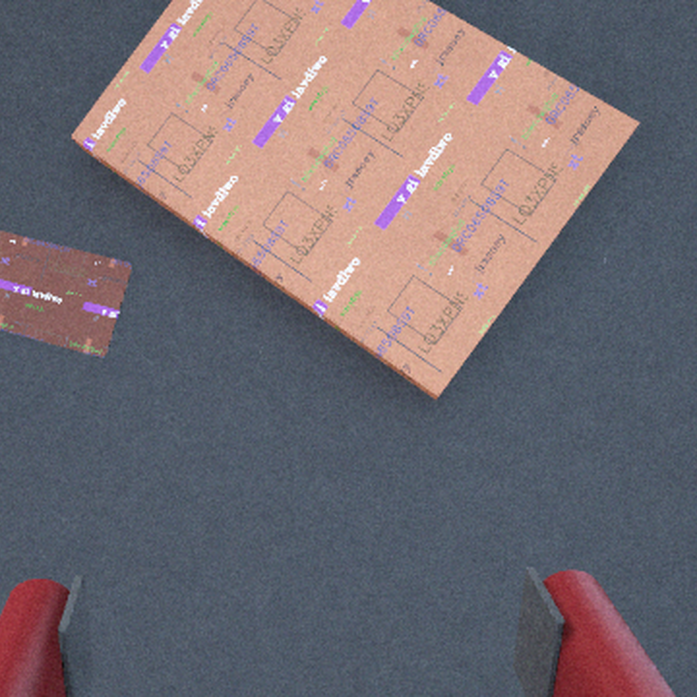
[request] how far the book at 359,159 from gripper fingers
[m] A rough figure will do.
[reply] 0.29
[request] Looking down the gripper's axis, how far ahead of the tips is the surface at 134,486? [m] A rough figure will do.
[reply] 0.25
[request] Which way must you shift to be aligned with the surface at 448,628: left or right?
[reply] right
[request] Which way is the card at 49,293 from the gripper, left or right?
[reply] left
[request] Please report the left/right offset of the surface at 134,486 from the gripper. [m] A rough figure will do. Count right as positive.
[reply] -0.07
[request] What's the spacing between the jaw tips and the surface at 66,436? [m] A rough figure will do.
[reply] 0.30
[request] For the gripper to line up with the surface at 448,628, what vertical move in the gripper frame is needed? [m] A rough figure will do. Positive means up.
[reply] -0.16
